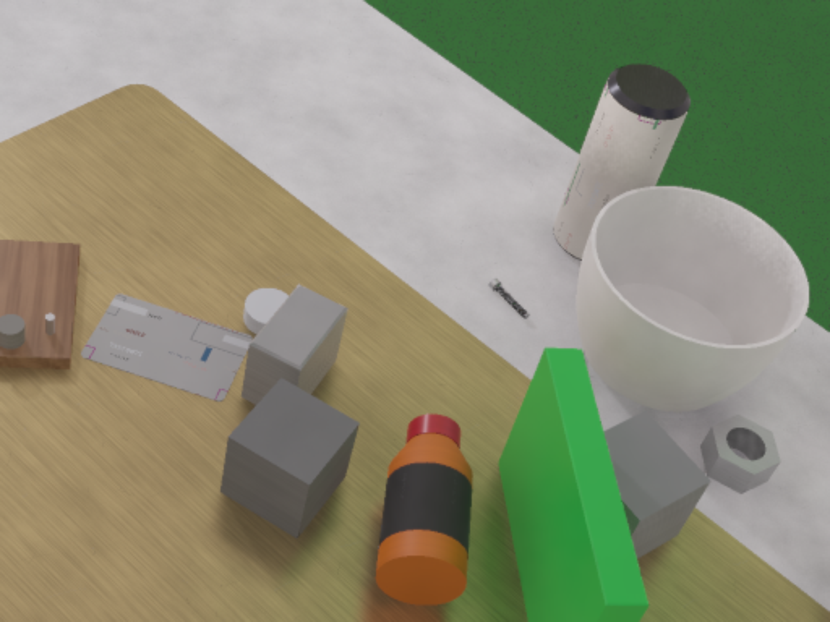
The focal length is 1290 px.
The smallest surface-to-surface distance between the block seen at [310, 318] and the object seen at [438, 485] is 6.2 centimetres.
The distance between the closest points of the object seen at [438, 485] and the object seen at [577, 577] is 2.5 centimetres.
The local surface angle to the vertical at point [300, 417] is 90 deg.
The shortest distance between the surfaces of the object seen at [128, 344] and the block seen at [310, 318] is 0.8 centimetres.
